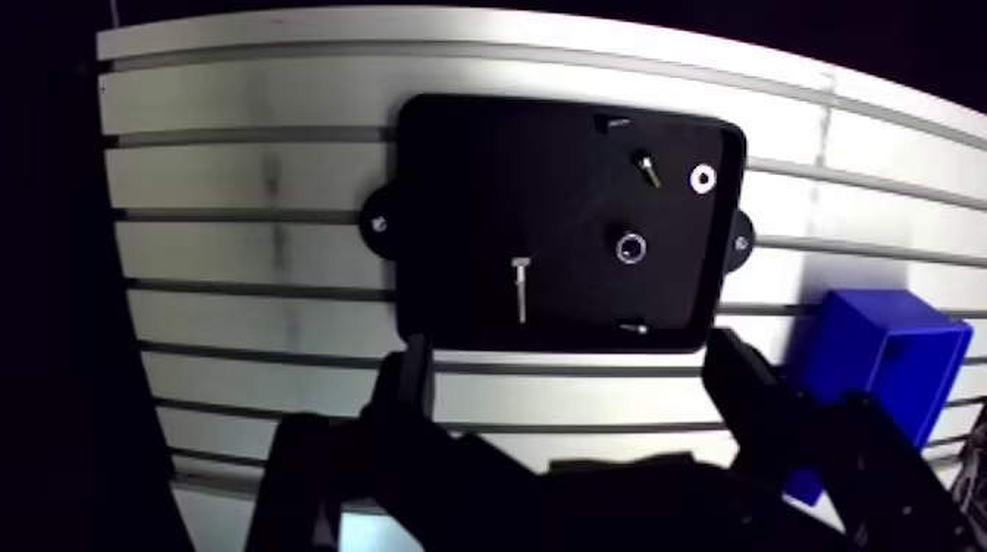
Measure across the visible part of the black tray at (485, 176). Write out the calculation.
True span ≈ 15.1 cm
Edge pixels: (549, 352), (559, 101)
Apparent span = sqrt((559 - 549)^2 + (352 - 101)^2) = 251 px
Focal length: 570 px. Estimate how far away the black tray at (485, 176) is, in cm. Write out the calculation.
Distance = focal length * true span / apparent span = 570 * 15.1 / 251 = 34.3 cm
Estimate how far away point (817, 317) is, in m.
0.357
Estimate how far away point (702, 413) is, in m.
0.387
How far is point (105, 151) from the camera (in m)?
0.305
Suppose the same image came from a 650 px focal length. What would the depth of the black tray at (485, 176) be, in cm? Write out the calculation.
Distance = focal length * true span / apparent span = 650 * 15.1 / 251 = 39.1 cm
